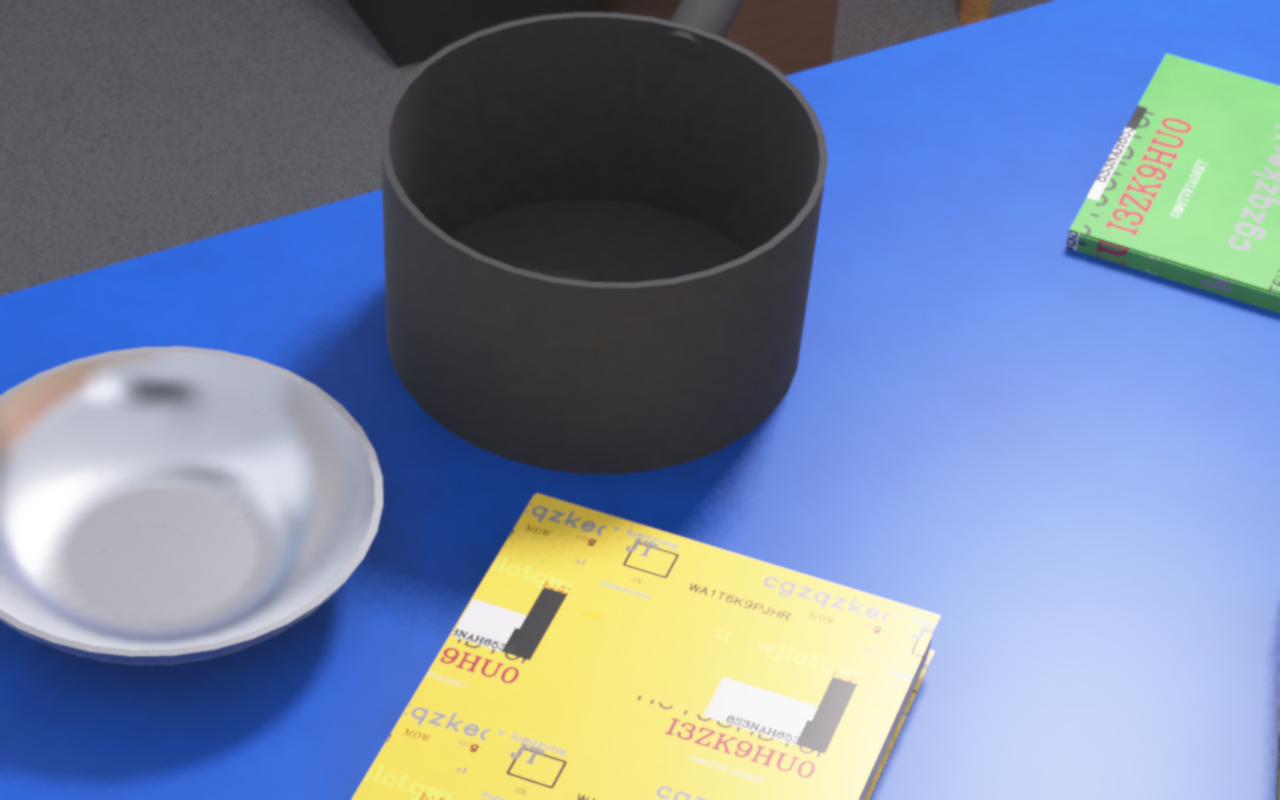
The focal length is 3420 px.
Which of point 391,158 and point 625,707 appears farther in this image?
point 391,158

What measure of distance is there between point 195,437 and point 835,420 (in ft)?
0.811

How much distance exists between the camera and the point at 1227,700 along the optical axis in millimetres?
1228

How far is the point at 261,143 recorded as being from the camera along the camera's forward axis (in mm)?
2923

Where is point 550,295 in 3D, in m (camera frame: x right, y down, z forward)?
(-0.032, -0.038, 1.239)

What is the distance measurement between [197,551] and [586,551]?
0.143 m

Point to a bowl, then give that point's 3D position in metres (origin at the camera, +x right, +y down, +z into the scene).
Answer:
(176, 503), at (-0.172, 0.038, 1.270)

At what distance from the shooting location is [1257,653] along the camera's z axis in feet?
4.090

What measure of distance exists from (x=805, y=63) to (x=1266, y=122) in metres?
1.465

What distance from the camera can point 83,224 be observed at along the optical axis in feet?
9.286

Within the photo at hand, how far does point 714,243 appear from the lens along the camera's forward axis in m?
1.399

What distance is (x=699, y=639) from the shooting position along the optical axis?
3.971 feet

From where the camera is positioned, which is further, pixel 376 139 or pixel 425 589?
pixel 376 139

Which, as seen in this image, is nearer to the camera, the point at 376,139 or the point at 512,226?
the point at 512,226

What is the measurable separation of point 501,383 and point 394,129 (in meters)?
0.111

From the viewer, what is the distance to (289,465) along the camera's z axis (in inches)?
50.24

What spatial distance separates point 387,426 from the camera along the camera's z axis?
4.308 feet

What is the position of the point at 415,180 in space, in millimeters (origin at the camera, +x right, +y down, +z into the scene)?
(-89, -87, 1351)
